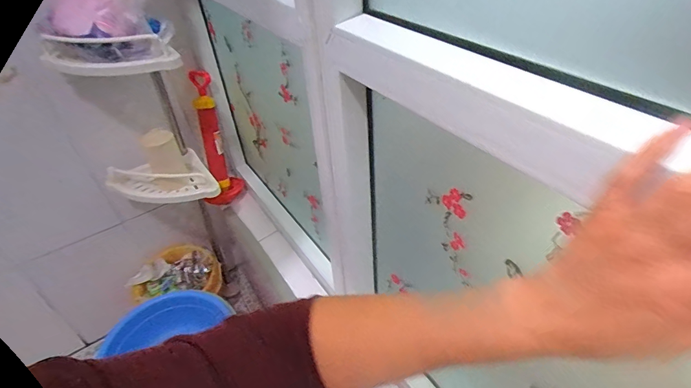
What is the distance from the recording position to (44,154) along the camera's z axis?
0.965m

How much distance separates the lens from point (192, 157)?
1154mm

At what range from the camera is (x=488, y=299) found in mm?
269

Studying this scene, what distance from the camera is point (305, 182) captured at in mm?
1009

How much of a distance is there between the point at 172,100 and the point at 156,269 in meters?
0.553

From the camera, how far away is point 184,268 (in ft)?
4.213

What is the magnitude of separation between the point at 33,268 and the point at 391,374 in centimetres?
134.8

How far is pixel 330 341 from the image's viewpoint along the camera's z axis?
31.8 cm

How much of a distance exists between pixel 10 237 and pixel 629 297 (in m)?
1.435

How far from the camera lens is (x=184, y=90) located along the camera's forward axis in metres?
1.051

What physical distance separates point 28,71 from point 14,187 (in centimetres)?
35.4

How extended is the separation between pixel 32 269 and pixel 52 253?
0.086 m

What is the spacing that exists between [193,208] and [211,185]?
0.829 feet

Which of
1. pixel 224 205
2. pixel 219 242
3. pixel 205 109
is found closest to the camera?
pixel 205 109

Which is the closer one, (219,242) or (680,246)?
(680,246)

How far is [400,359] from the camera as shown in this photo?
0.307 metres

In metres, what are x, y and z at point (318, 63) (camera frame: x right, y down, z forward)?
(-0.036, -0.169, 0.518)

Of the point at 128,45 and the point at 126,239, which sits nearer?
the point at 128,45

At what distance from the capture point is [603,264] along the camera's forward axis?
222 mm

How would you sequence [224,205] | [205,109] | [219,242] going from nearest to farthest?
[205,109], [224,205], [219,242]

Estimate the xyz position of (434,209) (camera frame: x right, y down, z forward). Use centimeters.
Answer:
(14.1, 2.4, 63.2)

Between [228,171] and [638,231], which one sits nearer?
[638,231]

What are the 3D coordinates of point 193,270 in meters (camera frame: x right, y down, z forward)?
(-0.488, 0.247, 1.285)
